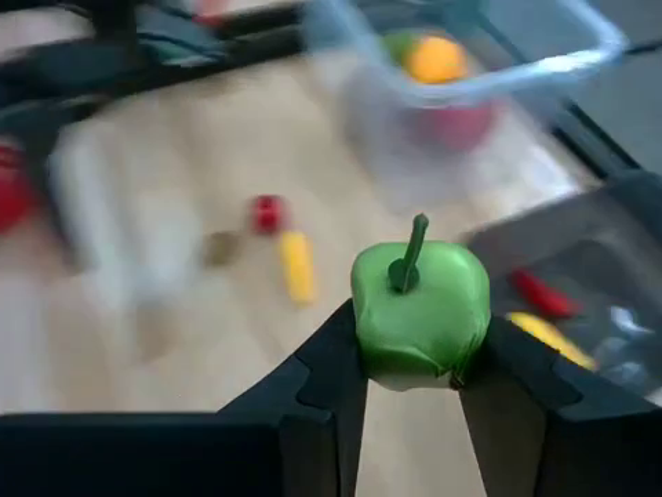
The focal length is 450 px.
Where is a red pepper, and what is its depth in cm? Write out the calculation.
Pixel: (555, 305)
Opposite edges: (509, 276), (571, 316)
Size in the image = √((571 − 509)² + (316 − 276)²) = 74 px
Actual size ≈ 5.6 cm
Distance = focal length × actual size ÷ size in the image = 450 × 5.6 ÷ 74 = 34.1 cm
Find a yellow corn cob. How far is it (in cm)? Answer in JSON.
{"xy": [294, 242], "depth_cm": 35.9}
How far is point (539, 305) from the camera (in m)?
0.351
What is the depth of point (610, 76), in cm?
202.9
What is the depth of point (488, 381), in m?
0.081
